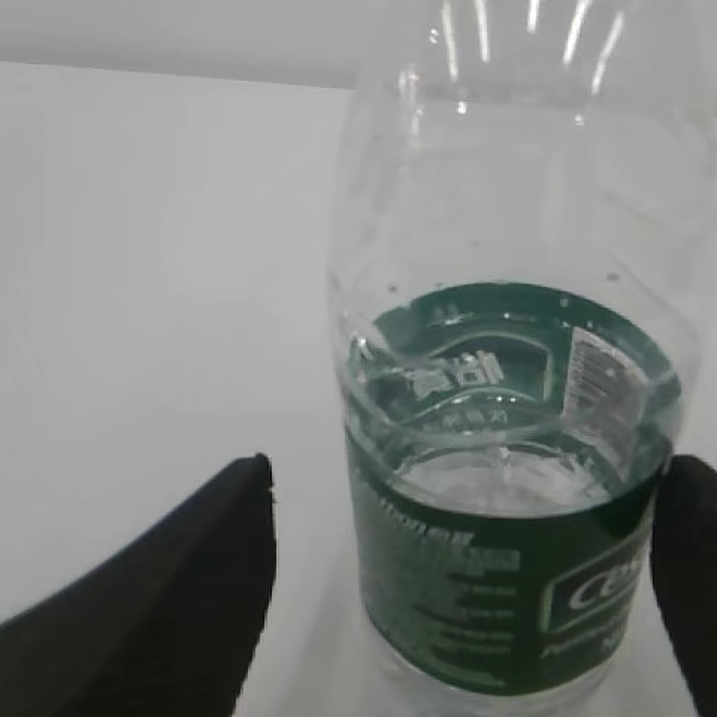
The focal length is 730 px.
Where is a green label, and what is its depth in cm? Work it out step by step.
Location: (504, 598)
Edge pixels: (348, 451), (648, 523)
Span in the image = sqrt((648 - 348)**2 + (523 - 451)**2) = 309 px
Real span ~ 5.2 cm
Depth = focal length * real span / span in the image = 730 * 5.2 / 309 = 12.3 cm
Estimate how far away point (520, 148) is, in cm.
37.1
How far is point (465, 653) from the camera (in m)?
0.133
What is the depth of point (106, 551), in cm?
19.4
